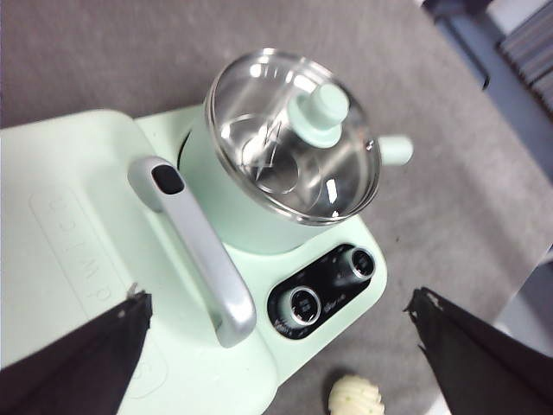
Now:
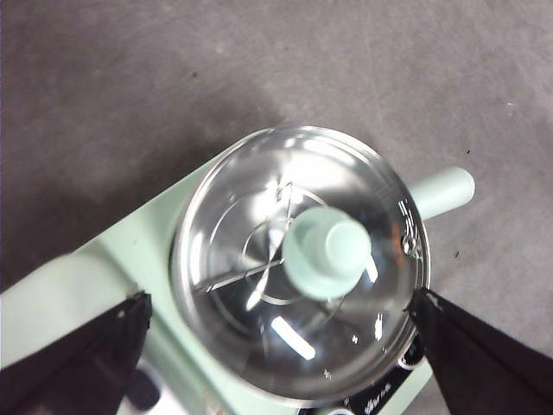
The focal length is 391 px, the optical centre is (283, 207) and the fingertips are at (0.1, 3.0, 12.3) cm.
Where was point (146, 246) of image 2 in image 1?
[163, 141]
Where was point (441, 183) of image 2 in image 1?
[389, 143]
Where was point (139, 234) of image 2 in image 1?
[159, 132]
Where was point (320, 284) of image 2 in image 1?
[313, 133]
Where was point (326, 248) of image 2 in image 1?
[318, 101]
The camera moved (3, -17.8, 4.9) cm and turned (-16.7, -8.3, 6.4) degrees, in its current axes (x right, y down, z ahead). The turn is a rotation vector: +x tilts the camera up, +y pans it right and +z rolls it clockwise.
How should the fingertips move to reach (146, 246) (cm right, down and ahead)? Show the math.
In image 1: (163, 141)
Lens distortion: small
Corrected for the turn = (163, 141) rotated by (16.7, 8.3, -6.4) degrees = (201, 31)
Parallax in y = 31 − 246 = -215 px
Pixels from centre = 31 − 207 = -176 px
Depth = (focal length × move down − pixels from centre × move ahead) / parallax = (391 × (-17.8) − (-176) × 4.9) / (-215) = (-6959.8 − (-862.4)) / (-215) = -6097.4 / (-215) = 28.4 cm
Right of the camera = (x − centre x) × depth / focal length = (146 − 283) × 28.4 / 391 = -10.0 cm
Down from the camera = (y − centre y) × depth / focal length = (246 − 207) × 28.4 / 391 = 2.8 cm
From the fingertips = (right, down, depth) − fingertips = (-10.0, 2.8, 28.4) − (0.1, 3.0, 12.3) = (-10.1, -0.2, 16.1) cm
Would the fingertips close on that exact spot? no
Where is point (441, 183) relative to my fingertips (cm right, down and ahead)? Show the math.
In image 1: (389, 143)
Lens distortion: small
Corrected for the turn = (389, 143) rotated by (16.7, 8.3, -6.4) degrees = (452, -9)
Parallax in y = -9 − 183 = -192 px
Pixels from centre = -9 − 207 = -216 px
Depth = (focal length × move down − pixels from centre × move ahead) / parallax = (391 × (-17.8) − (-216) × 4.9) / (-192) = (-6959.8 − (-1058.4)) / (-192) = -5901.4 / (-192) = 30.7 cm
Right of the camera = (x − centre x) × depth / focal length = (441 − 283) × 30.7 / 391 = 12.4 cm
Down from the camera = (y − centre y) × depth / focal length = (183 − 207) × 30.7 / 391 = -1.9 cm
From the fingertips = (right, down, depth) − fingertips = (12.4, -1.9, 30.7) − (0.1, 3.0, 12.3) = (12.3, -4.9, 18.4) cm
Would the fingertips close on that exact spot? no
